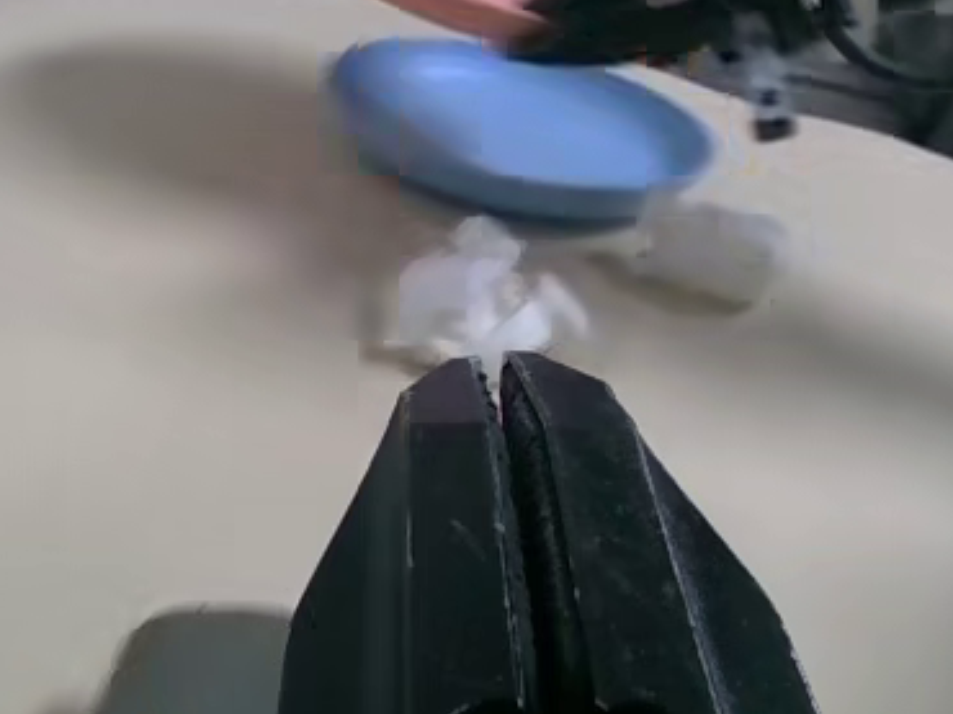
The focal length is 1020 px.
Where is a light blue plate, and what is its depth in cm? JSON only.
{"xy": [549, 137], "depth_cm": 50.8}
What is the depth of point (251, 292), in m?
0.349
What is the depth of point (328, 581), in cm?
6.8
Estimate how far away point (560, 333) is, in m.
0.356
